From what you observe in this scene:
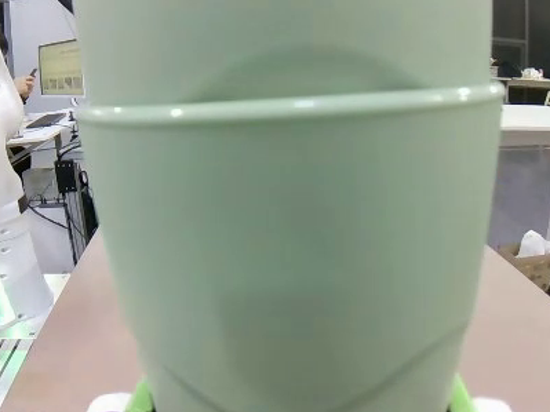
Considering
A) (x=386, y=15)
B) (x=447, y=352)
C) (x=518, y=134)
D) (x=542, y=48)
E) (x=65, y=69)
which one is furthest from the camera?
(x=542, y=48)

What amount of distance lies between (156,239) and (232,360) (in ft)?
0.070

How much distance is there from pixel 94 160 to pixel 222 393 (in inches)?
1.62

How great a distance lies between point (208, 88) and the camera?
2.28 inches

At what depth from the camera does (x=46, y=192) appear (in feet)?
8.265

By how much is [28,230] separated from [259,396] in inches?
33.06

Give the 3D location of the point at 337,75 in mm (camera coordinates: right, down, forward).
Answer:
(7, -15, 56)

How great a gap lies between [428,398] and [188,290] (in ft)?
0.155

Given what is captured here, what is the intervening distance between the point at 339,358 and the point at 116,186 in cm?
4.0

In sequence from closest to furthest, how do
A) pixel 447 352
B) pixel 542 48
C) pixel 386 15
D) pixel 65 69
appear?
1. pixel 386 15
2. pixel 447 352
3. pixel 65 69
4. pixel 542 48

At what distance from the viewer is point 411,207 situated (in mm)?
62

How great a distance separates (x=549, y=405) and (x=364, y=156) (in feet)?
1.392

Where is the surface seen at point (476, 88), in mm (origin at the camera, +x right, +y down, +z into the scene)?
(28, -16, 63)

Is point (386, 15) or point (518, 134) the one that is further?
point (518, 134)

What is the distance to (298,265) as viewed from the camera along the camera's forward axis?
0.063 meters

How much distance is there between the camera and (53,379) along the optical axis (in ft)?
1.419

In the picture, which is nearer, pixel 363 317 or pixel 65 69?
pixel 363 317

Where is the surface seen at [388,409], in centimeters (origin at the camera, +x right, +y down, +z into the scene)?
(1.9, 3.4, 7.6)

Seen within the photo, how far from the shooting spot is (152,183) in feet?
0.207

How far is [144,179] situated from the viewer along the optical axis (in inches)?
2.49

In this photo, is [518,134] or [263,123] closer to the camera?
[263,123]

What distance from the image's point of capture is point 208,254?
0.064 meters

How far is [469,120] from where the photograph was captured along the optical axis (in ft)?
0.203
